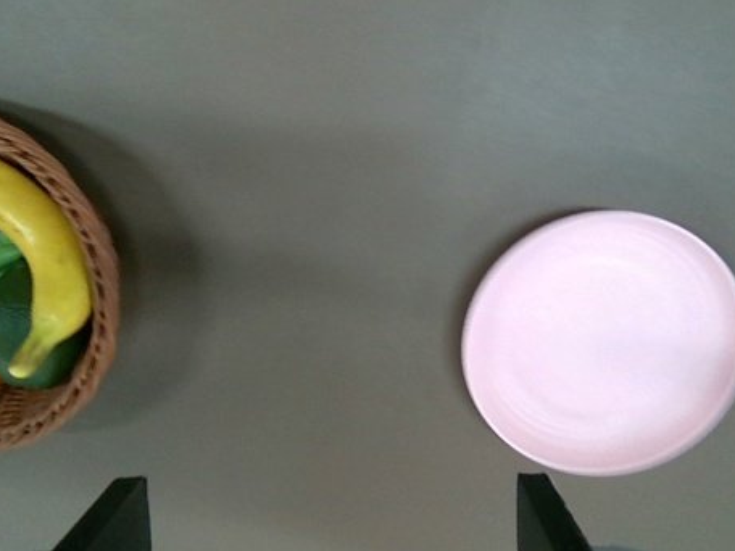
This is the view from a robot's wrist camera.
To decrease the distance from the banana seen at <2, 216>, which vertical direction in the image should the gripper take?
A) up
B) down

A

In the picture, would the basket seen at <89, 356> be moved right or left to get to the pink plate seen at <606, 343>?
A) right
B) left

A

Should the banana seen at <2, 216> be slid right or left to be centred horizontally, assuming the camera doesn't move?
A) left
B) right

B

Tell me if the pink plate seen at <606, 343> is up or down from the banana seen at <2, 216> in this photo.
A) down
B) up

A

To get to the banana seen at <2, 216>, what vertical direction in the photo does the basket seen at <89, 356> need to move in?
A) up
B) down

A

